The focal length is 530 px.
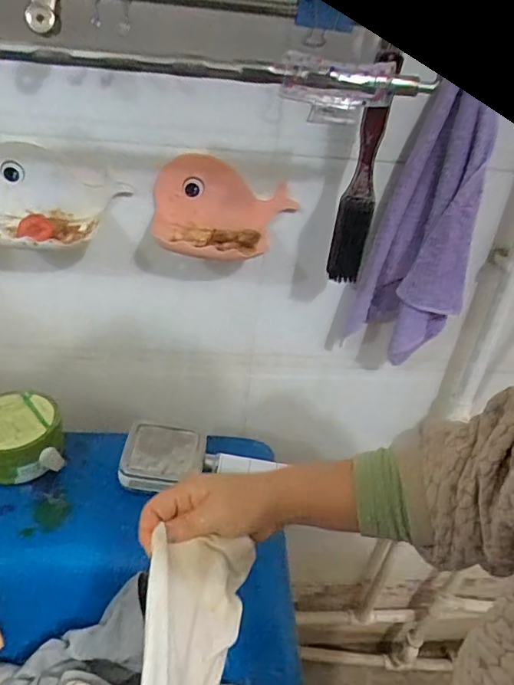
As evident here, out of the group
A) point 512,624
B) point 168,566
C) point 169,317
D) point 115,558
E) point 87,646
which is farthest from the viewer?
point 169,317

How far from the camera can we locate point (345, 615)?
1123mm

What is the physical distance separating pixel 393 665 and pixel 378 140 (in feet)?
3.68

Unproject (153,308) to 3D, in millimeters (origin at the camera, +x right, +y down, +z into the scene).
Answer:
(-133, -44, 679)

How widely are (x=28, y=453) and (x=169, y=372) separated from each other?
0.22 m

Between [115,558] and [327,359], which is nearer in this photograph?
[115,558]

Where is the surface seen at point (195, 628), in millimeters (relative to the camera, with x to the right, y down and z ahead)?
(-44, 206, 382)

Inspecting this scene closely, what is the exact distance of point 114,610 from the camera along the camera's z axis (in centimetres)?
49.9

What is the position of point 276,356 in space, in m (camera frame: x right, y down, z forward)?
(0.027, 0.020, 0.740)

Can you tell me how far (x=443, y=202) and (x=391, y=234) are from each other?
2.59 inches

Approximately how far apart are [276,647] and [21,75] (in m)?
0.59

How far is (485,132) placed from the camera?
55.8 cm

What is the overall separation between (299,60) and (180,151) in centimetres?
19.5

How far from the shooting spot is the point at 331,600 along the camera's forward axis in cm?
111.1

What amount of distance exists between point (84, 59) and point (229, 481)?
1.096 feet

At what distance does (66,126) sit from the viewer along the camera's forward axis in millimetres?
545

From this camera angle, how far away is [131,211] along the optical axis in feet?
1.98

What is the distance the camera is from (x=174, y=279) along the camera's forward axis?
0.66 meters

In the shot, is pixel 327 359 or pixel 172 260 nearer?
pixel 172 260

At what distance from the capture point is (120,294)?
2.189 feet

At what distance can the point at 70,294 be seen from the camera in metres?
0.67

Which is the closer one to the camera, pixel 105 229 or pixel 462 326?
pixel 105 229

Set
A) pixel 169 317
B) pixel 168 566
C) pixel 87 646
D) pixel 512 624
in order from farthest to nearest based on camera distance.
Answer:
pixel 169 317 > pixel 87 646 > pixel 168 566 > pixel 512 624
